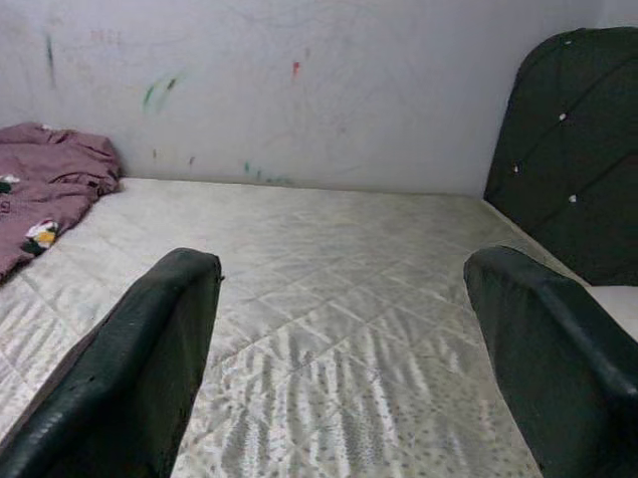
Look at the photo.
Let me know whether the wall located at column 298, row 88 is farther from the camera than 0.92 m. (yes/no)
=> yes
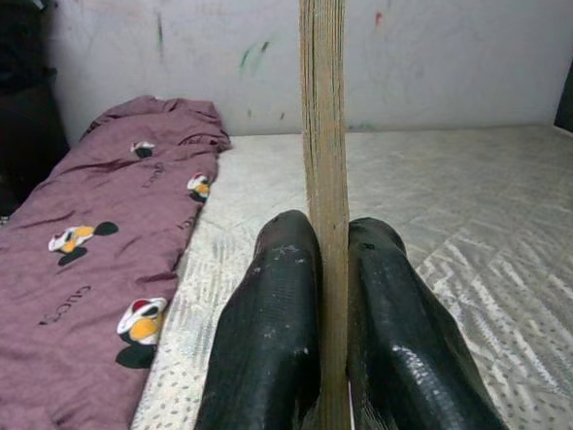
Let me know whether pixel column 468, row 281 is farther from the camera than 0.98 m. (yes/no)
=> no
